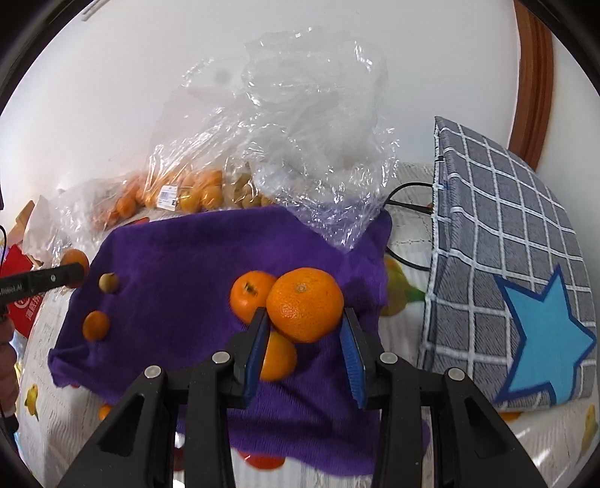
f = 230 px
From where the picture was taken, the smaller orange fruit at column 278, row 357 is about 13.5 cm away.
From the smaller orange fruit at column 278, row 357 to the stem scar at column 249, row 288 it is 5.3 cm.
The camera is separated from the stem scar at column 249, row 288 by 16.2 cm.
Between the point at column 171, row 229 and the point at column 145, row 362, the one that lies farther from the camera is the point at column 171, row 229.
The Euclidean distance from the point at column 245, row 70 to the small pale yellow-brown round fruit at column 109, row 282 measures 34.1 cm.
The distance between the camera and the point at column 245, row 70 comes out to 25.0 cm.
